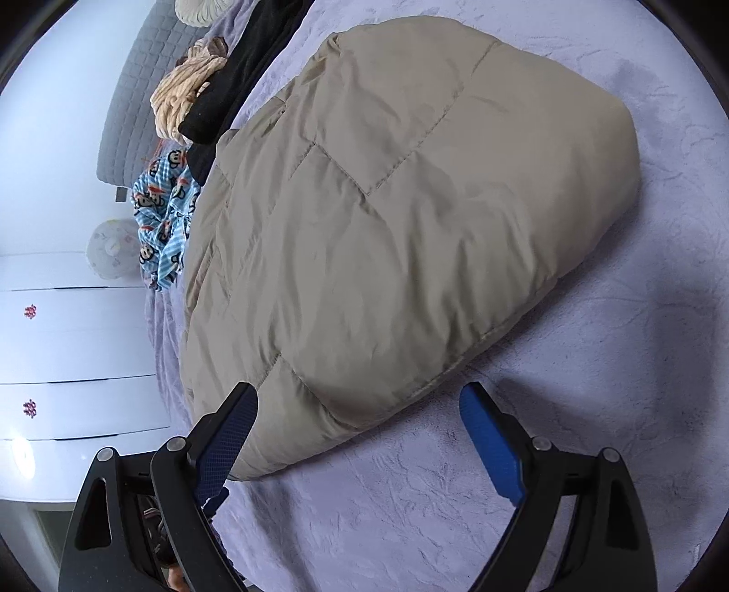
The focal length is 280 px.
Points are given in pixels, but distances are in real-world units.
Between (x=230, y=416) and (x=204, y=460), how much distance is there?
23 millimetres

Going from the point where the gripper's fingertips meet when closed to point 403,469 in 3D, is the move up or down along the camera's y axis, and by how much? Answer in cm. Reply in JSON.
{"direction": "down", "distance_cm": 7.7}

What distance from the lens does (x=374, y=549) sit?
18.7 centimetres

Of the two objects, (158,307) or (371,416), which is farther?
(158,307)

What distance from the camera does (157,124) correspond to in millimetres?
615

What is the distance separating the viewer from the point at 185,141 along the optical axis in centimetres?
62.4

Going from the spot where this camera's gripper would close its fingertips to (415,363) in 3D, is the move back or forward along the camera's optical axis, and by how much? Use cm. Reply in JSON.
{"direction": "back", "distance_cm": 2.8}

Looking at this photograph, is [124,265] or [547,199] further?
[124,265]

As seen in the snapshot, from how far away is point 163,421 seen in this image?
1.35m

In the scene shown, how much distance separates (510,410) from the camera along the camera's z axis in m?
0.12

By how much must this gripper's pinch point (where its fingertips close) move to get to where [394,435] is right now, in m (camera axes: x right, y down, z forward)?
(0.025, 0.051, 0.053)

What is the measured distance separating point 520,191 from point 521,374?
91 millimetres

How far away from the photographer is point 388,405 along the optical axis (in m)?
0.12

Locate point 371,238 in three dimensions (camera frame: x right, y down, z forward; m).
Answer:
(0.005, -0.028, 0.106)

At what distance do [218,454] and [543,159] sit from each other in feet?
0.46

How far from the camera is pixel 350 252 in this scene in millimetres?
113

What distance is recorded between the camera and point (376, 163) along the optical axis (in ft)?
0.35

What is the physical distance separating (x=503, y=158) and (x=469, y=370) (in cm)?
11.0

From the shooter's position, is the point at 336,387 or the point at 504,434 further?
the point at 336,387

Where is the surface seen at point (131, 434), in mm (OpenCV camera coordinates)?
(-1373, 751, 1154)

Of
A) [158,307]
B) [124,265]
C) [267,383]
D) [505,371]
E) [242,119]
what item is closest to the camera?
[505,371]

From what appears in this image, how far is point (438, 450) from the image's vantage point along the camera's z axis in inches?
6.21

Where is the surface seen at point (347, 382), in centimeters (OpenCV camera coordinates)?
(-0.4, 3.1, 11.8)

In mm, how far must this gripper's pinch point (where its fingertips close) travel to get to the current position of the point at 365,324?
38

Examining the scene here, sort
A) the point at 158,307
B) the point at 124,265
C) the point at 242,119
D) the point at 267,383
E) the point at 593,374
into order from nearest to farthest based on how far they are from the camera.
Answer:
the point at 593,374
the point at 267,383
the point at 242,119
the point at 158,307
the point at 124,265

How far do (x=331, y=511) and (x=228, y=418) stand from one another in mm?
218

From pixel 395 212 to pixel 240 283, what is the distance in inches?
4.92
